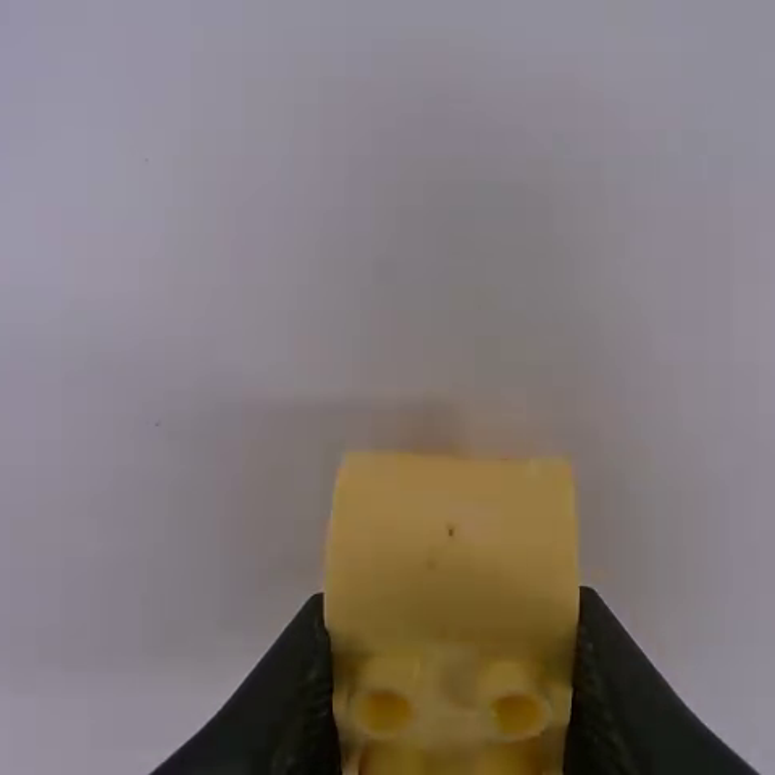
**Question:** For alignment with the small yellow block at (451,549), how should the TCP move across and up or down in its own frame? A rough figure will do. Spell it out.
**Answer:** left: zero centimetres / up: two centimetres

